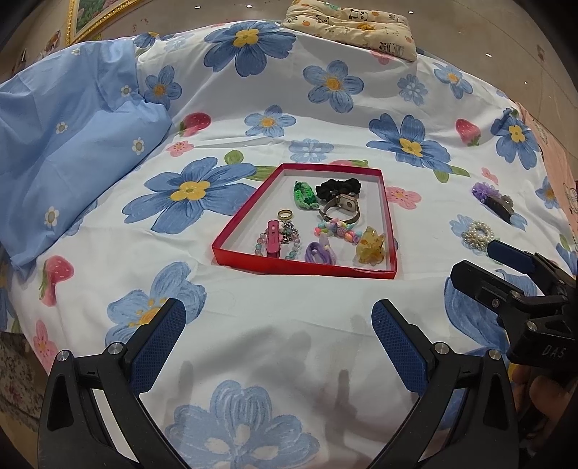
[request] What's the length of the vector from the black scrunchie at (338, 188) to the pink clip at (274, 244)?
[reply] 0.181 meters
[request] Identify the one closer to the camera: the watch at (341, 209) or the pink clip at (274, 244).
[reply] the pink clip
[request] What's the length of the vector from the flowered bedsheet at (325, 108) to the red tray at (231, 231)?
[reply] 0.487 meters
[request] Tell me the distance between the watch at (341, 209) and the spot at pixel (165, 197).
[reply] 0.331 meters
[request] In this picture, how far from the camera is the black scrunchie at (338, 188)?
[reply] 0.377 meters
[request] As seen in the photo, which lies farther from the camera: the red tray at (231, 231) or the spot at pixel (192, 413)?
[reply] the red tray at (231, 231)
[request] Give an estimate of the distance between the spot at pixel (197, 204) and the spot at pixel (153, 77).
[reply] 0.591 meters
